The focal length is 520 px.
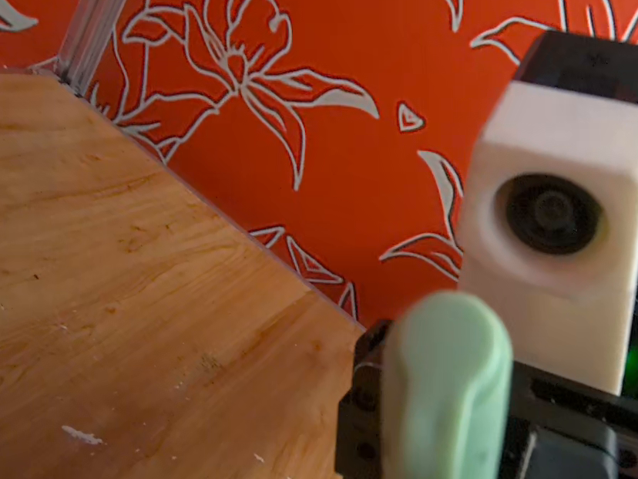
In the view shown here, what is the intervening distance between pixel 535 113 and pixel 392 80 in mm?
645

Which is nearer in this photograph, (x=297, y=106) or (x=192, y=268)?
(x=192, y=268)

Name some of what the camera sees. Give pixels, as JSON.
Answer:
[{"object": "cap", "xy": [450, 467]}]

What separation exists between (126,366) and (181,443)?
0.272 ft

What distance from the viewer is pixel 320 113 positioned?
30.76 inches

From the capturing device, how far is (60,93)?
799 mm

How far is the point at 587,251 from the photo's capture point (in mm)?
115

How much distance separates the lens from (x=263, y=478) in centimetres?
46.8

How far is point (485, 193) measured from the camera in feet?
0.399

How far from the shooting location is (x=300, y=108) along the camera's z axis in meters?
0.791

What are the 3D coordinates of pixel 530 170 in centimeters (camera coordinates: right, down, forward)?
(4.8, -1.5, 11.1)

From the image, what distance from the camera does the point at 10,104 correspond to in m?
0.722

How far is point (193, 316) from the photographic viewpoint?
0.591 m

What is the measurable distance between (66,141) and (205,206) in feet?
0.555

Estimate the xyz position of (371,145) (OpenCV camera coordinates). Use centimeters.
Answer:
(8.1, -12.7, 76.5)

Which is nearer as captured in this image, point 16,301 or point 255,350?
point 16,301

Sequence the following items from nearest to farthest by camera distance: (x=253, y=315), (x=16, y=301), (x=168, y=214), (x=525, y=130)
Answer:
(x=525, y=130), (x=16, y=301), (x=253, y=315), (x=168, y=214)

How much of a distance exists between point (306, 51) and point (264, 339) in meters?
0.386
